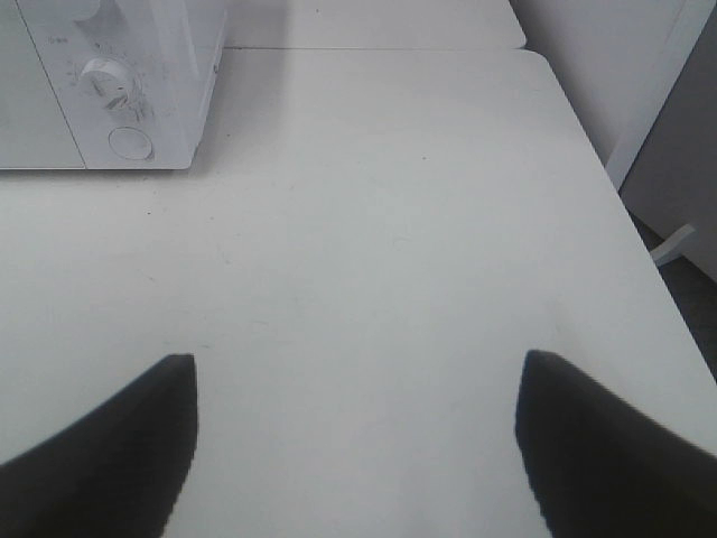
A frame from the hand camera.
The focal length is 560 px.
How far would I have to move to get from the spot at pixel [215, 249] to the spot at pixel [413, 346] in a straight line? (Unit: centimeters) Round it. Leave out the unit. 19
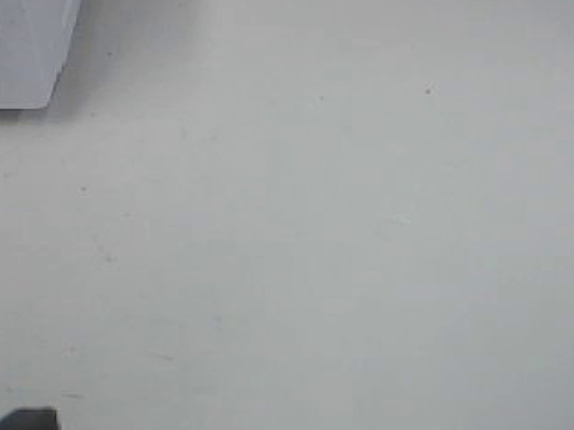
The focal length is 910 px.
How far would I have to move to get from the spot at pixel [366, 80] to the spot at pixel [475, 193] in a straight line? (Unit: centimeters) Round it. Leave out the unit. 11
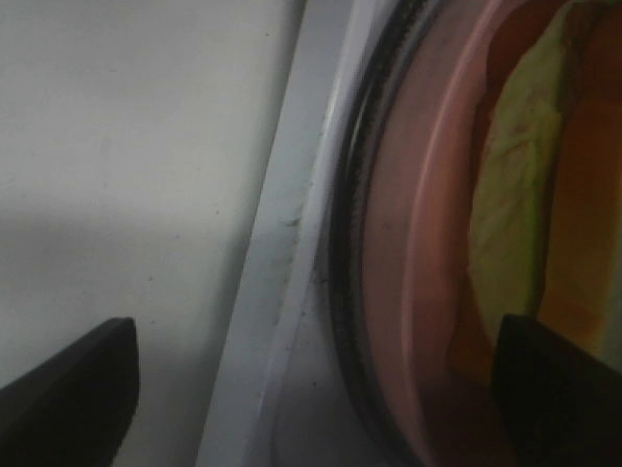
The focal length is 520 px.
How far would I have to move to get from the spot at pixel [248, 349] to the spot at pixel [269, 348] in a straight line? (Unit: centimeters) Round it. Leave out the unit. 1
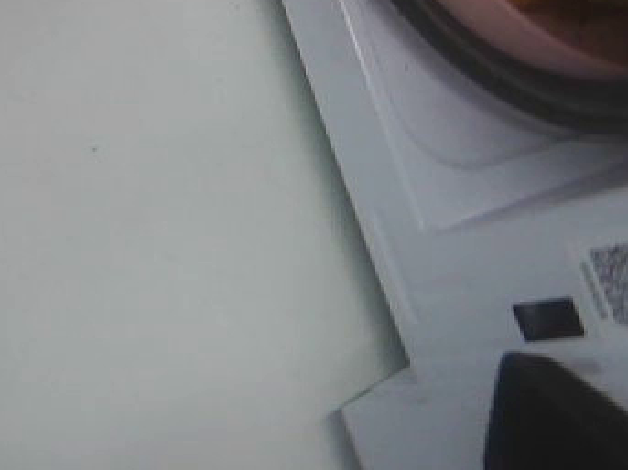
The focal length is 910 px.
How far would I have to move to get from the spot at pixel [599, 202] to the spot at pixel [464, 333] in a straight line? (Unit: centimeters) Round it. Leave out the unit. 6
